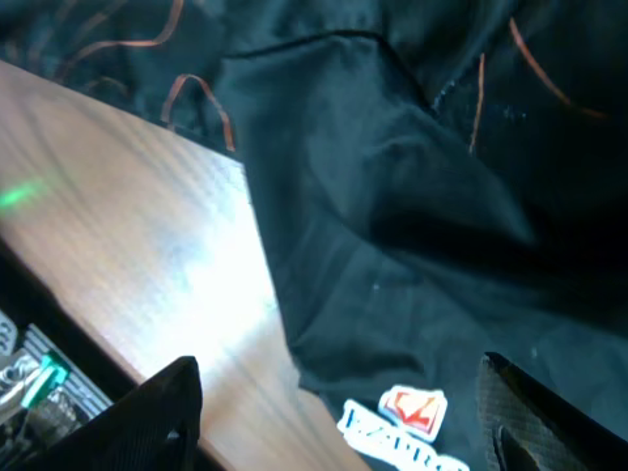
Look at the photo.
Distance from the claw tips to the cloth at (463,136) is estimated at 0.084 metres.
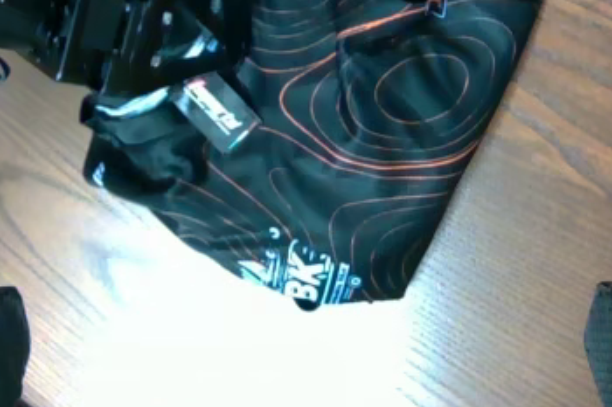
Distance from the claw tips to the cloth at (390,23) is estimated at 0.245 metres.
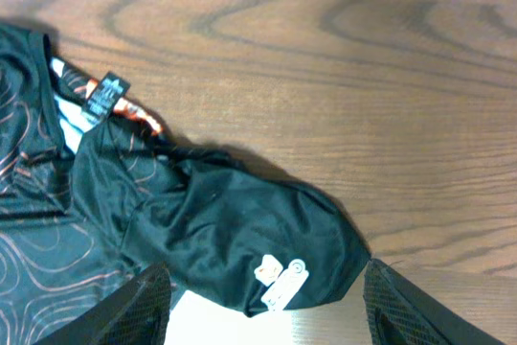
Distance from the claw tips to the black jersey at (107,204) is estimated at 0.293 metres.
